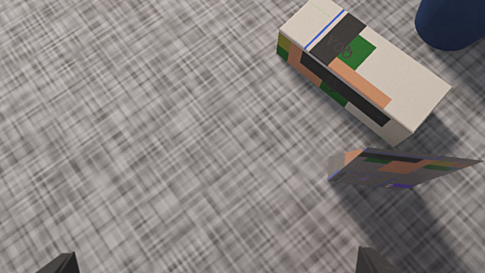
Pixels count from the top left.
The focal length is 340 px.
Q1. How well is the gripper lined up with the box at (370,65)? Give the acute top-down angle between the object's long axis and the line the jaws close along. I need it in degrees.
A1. 45 degrees.

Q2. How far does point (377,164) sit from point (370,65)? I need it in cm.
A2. 8.9 centimeters.

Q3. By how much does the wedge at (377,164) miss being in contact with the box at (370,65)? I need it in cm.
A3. 1.4 centimeters.

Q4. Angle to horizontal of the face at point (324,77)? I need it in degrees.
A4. 90 degrees.

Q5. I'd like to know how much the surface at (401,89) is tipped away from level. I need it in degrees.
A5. 0 degrees.

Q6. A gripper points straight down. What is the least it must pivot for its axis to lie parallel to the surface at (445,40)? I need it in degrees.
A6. 10 degrees.

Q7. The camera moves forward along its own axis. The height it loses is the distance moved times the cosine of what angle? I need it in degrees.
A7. 18 degrees.

